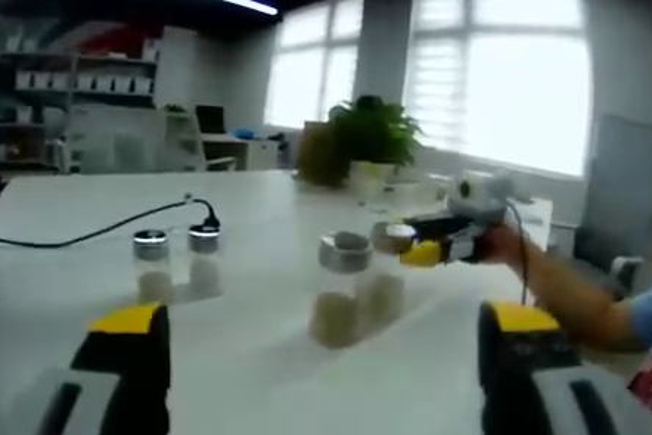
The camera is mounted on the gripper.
Q: Suppose a depth sensor's output is colored so far things are bright and near things are dark. Which of the seasoning bottle at <204, 236> or the plant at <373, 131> shows up brighter?
a) the seasoning bottle
b) the plant
A: b) the plant
Q: From the camera's view, would pushing the seasoning bottle at <204, 236> on its left side make it slide toward the metal lid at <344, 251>?
a) yes
b) no
A: a) yes
Q: Is the horizontal gap from the seasoning bottle at <204, 236> to the right edge bigger than half the image width?
a) no
b) yes
A: b) yes
Q: If the rule is 'grab the seasoning bottle at <204, 236> unless it is closer to the camera than the plant', should the seasoning bottle at <204, 236> be grabbed?
a) yes
b) no
A: b) no
